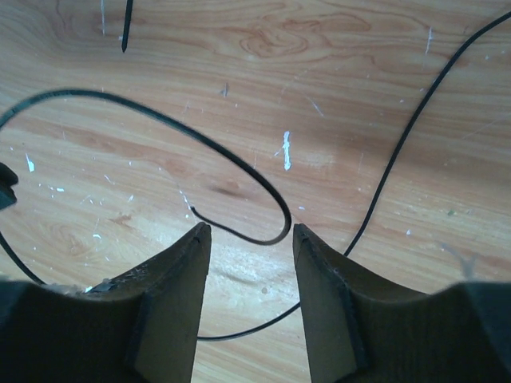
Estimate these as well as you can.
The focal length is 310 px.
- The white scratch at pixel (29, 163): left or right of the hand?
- Left
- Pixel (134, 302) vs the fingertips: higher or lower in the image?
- Lower
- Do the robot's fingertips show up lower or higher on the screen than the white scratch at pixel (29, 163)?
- Lower
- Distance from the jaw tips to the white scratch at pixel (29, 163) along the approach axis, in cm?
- 13.1 centimetres
